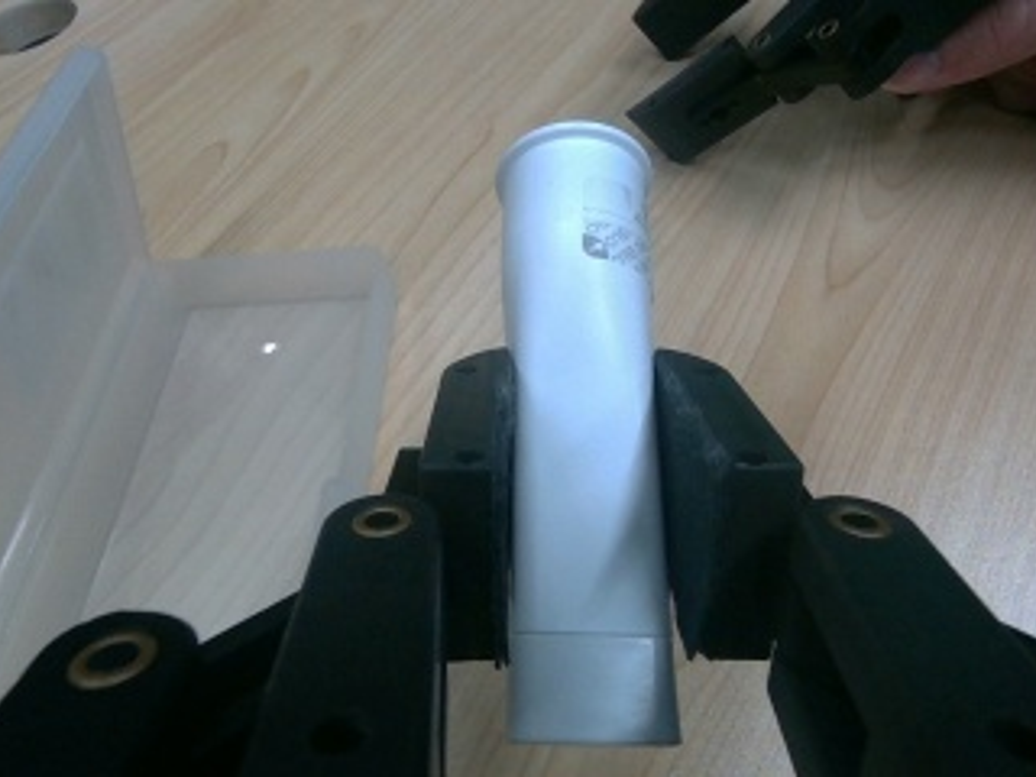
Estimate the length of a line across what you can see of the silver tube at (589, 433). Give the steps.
True size ≈ 1.7 cm
Endpoints: (516, 437), (652, 430)
Apparent size = √((652 − 516)² + (437 − 430)²) = 136 px
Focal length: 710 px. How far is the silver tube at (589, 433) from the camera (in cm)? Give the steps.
Depth = focal length × true size / apparent size = 710 × 1.7 / 136 = 8.9 cm
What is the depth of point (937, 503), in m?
0.162
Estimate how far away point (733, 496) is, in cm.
7.3
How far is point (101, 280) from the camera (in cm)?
18.1
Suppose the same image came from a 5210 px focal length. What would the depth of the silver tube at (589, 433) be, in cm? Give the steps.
Depth = focal length × true size / apparent size = 5210 × 1.7 / 136 = 65.1 cm
